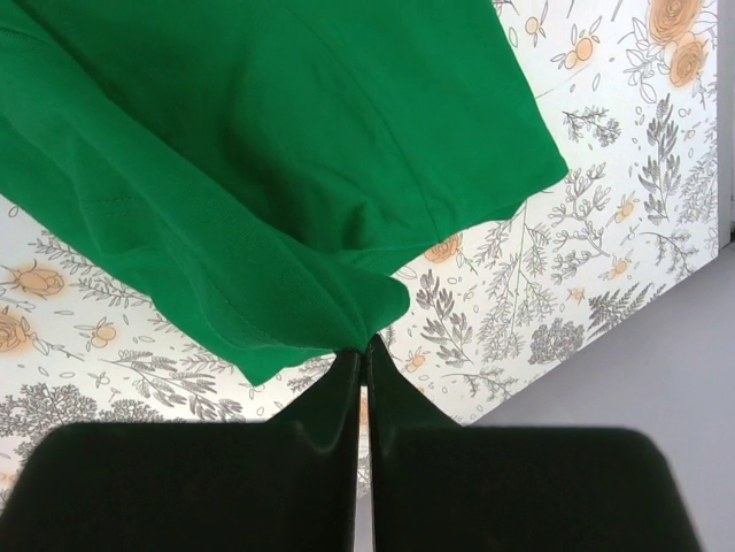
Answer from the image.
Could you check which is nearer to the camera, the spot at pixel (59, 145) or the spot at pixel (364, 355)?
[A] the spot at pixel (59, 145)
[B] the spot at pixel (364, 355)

[B] the spot at pixel (364, 355)

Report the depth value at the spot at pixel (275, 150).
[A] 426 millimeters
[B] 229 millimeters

[B] 229 millimeters

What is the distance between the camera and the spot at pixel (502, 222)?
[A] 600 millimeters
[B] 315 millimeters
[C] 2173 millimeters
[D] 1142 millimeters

[B] 315 millimeters

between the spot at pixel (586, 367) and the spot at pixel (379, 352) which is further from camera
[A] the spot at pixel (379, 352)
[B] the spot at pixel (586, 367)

[B] the spot at pixel (586, 367)

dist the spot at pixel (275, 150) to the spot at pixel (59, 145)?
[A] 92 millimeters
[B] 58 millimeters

[A] 92 millimeters

